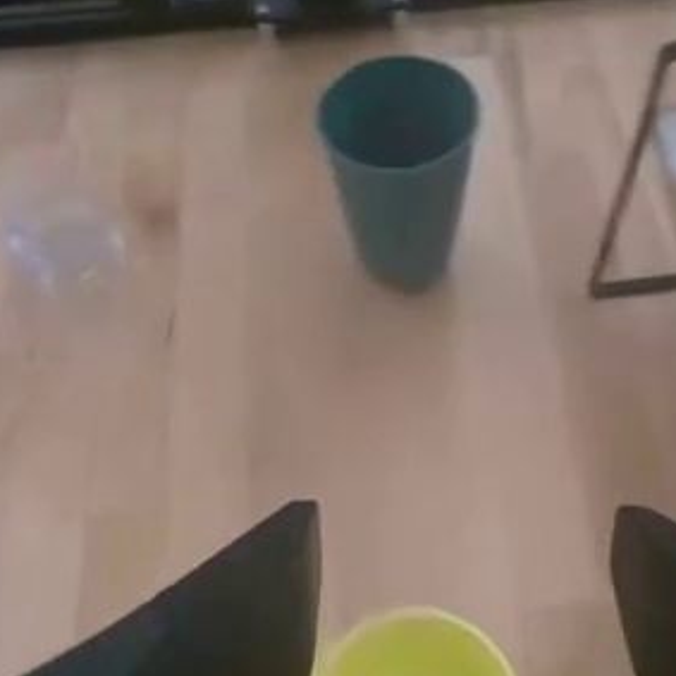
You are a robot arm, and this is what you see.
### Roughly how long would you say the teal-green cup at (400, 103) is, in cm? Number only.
12.9

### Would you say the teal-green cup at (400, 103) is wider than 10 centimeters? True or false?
False

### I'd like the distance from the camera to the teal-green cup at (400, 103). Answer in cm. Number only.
44.2

